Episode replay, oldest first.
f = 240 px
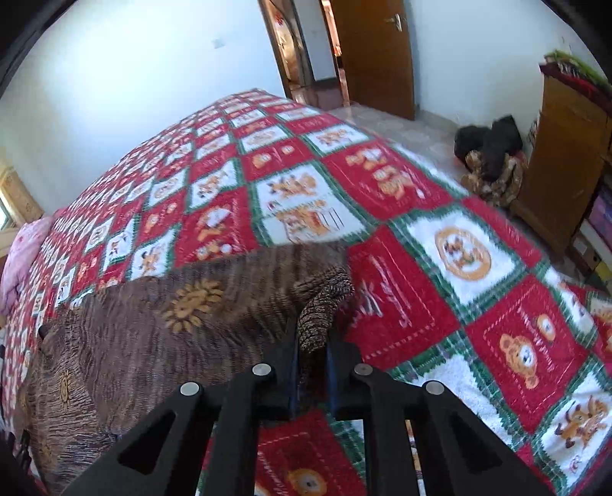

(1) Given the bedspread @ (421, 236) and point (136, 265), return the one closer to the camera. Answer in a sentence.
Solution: Measured from the camera, the closer of the bedspread @ (421, 236) and point (136, 265) is the bedspread @ (421, 236).
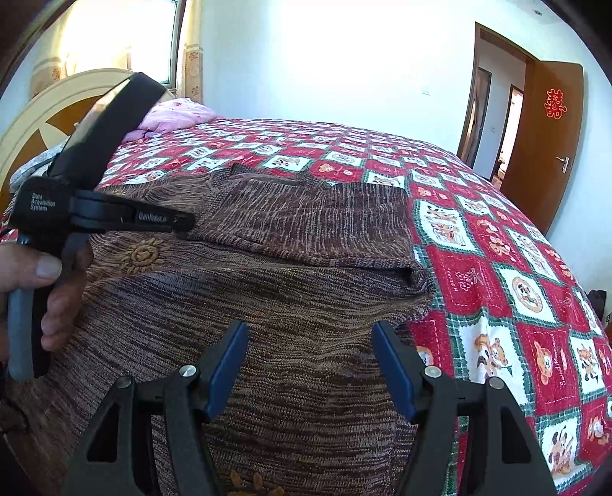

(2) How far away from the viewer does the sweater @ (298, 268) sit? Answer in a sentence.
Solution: The sweater @ (298, 268) lies at roughly 0.181 m from the camera.
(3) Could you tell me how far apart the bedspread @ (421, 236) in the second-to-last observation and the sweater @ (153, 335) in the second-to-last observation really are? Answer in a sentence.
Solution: The distance separating the bedspread @ (421, 236) in the second-to-last observation and the sweater @ (153, 335) in the second-to-last observation is roughly 0.237 m.
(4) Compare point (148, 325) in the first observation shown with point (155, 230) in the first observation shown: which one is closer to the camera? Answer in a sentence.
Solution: Checking point (148, 325) in the first observation shown against point (155, 230) in the first observation shown, the one with less depth is point (148, 325) in the first observation shown.
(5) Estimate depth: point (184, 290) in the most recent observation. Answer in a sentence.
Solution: The image puts point (184, 290) in the most recent observation at a depth of 0.156 m.
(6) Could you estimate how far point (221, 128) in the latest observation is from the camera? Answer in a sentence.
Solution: Point (221, 128) in the latest observation lies at roughly 0.948 m from the camera.
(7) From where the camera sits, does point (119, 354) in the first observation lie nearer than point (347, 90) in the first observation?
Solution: Yes
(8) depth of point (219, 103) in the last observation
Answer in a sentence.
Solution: The estimated depth of point (219, 103) in the last observation from the camera is 1.898 m.
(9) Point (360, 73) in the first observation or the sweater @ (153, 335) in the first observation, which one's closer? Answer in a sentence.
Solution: Measured from the camera, the closer of the sweater @ (153, 335) in the first observation and point (360, 73) in the first observation is the sweater @ (153, 335) in the first observation.
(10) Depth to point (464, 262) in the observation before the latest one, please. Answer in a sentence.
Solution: From where the picture was taken, point (464, 262) in the observation before the latest one is about 0.148 m away.
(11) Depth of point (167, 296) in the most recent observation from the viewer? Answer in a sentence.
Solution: Point (167, 296) in the most recent observation sits 0.152 m from the camera.
